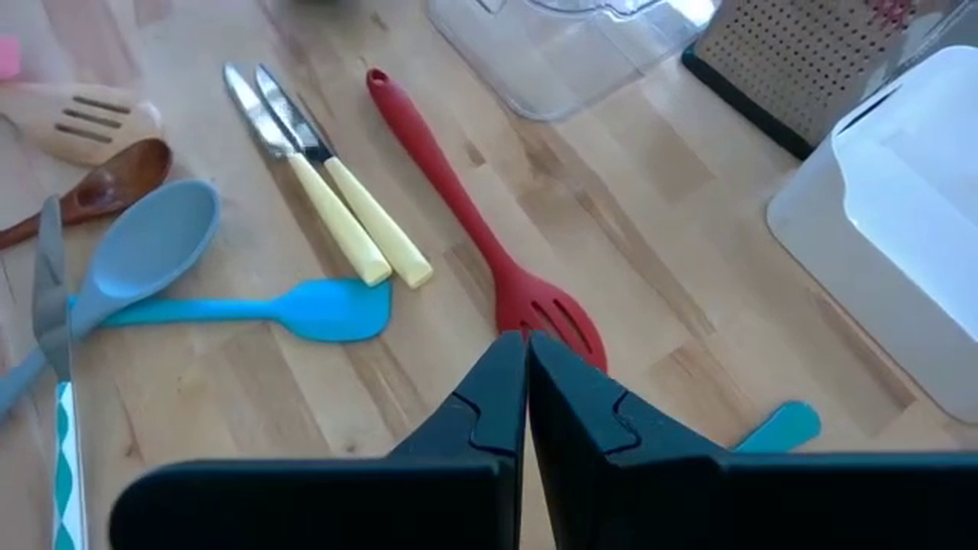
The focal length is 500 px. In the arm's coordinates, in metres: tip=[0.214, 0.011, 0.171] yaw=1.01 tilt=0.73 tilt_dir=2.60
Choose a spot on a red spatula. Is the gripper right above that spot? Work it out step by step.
Red spatula: at (535, 306)
Where the gripper would land: (512, 423)
Error right in the image ≈ 0.015 m
Error up in the image ≈ 0.067 m
Image right, in the arm's axes = (cos(yaw), sin(yaw)) = (cos(1.01), sin(1.01)) = (0.532, 0.847)
Image up, in the arm's axes = (-sin(yaw), cos(yaw)) = (-0.847, 0.532)
Move = error right · image right + error up · image up = 0.015 · (0.532, 0.847) + 0.067 · (-0.847, 0.532) = (-0.049, 0.048) m
Target = tip + move = (0.214, 0.011) + (-0.049, 0.048) = (0.165, 0.059) m
Length of the move = √((-0.049)² + 0.048²) = 0.069 m
Lined up (within 0.02 m)? 0.069 ≥ 0.02, so no
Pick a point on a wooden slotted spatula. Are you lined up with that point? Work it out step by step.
Wooden slotted spatula: at (83, 121)
Where the gripper would land: (512, 423)
Error right in the image ≈ -0.289 m
Error up in the image ≈ 0.193 m
Image right, in the arm's axes = (cos(yaw), sin(yaw)) = (cos(1.01), sin(1.01)) = (0.532, 0.847)
Image up, in the arm's axes = (-sin(yaw), cos(yaw)) = (-0.847, 0.532)
Move = error right · image right + error up · image up = -0.289 · (0.532, 0.847) + 0.193 · (-0.847, 0.532) = (-0.317, -0.142) m
Target = tip + move = (0.214, 0.011) + (-0.317, -0.142) = (-0.103, -0.131) m
Length of the move = √((-0.317)² + (-0.142)²) = 0.347 m
Lined up (within 0.02 m)? 0.347 ≥ 0.02, so no
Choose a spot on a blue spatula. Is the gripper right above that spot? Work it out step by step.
Blue spatula: at (333, 310)
Where the gripper would land: (512, 423)
Error right in the image ≈ -0.106 m
Error up in the image ≈ 0.063 m
Image right, in the arm's axes = (cos(yaw), sin(yaw)) = (cos(1.01), sin(1.01)) = (0.532, 0.847)
Image up, in the arm's axes = (-sin(yaw), cos(yaw)) = (-0.847, 0.532)
Move = error right · image right + error up · image up = -0.106 · (0.532, 0.847) + 0.063 · (-0.847, 0.532) = (-0.110, -0.056) m
Target = tip + move = (0.214, 0.011) + (-0.110, -0.056) = (0.104, -0.045) m
Length of the move = √((-0.110)² + (-0.056)²) = 0.123 m
Lined up (within 0.02 m)? 0.123 ≥ 0.02, so no
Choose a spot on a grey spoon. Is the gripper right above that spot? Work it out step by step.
Grey spoon: at (155, 243)
Where the gripper would land: (512, 423)
Error right in the image ≈ -0.211 m
Error up in the image ≈ 0.099 m
Image right, in the arm's axes = (cos(yaw), sin(yaw)) = (cos(1.01), sin(1.01)) = (0.532, 0.847)
Image up, in the arm's axes = (-sin(yaw), cos(yaw)) = (-0.847, 0.532)
Move = error right · image right + error up · image up = -0.211 · (0.532, 0.847) + 0.099 · (-0.847, 0.532) = (-0.196, -0.126) m
Target = tip + move = (0.214, 0.011) + (-0.196, -0.126) = (0.018, -0.115) m
Length of the move = √((-0.196)² + (-0.126)²) = 0.233 m
Lined up (within 0.02 m)? 0.233 ≥ 0.02, so no
